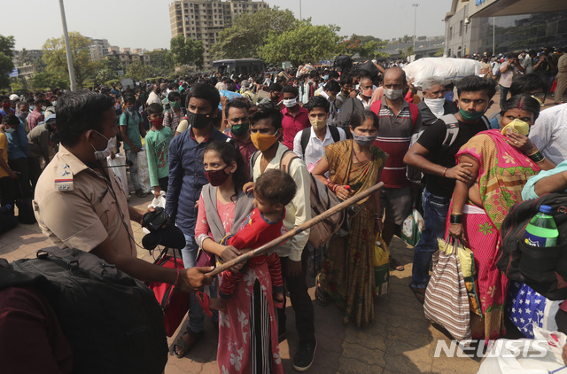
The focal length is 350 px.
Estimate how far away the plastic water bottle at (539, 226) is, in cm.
184.4
